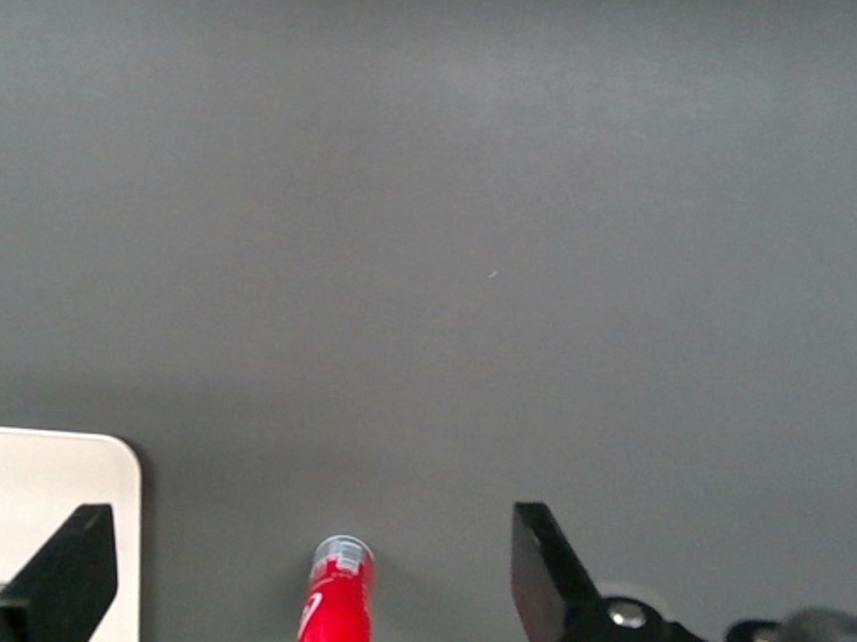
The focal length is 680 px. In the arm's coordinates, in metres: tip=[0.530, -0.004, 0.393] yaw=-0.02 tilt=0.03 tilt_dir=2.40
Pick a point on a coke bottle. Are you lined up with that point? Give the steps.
Coke bottle: at (338, 620)
Going straight down, the gripper lands at: (352, 296)
Error right in the picture ≈ -0.011 m
Error up in the picture ≈ -0.213 m
Picture right, in the arm's axes = (cos(yaw), sin(yaw)) = (cos(-0.02), sin(-0.02)) = (1.000, -0.020)
Picture up, in the arm's axes = (-sin(yaw), cos(yaw)) = (0.020, 1.000)
Move = error right * picture right + error up * picture up = -0.011 * (1.000, -0.020) + (-0.213) * (0.020, 1.000) = (-0.015, -0.213) m
Target = tip + move = (0.530, -0.004) + (-0.015, -0.213) = (0.515, -0.217) m
Length of the move = sqrt((-0.015)^2 + (-0.213)^2) = 0.214 m
Lined up (within 0.02 m)? 0.214 >= 0.02, so no
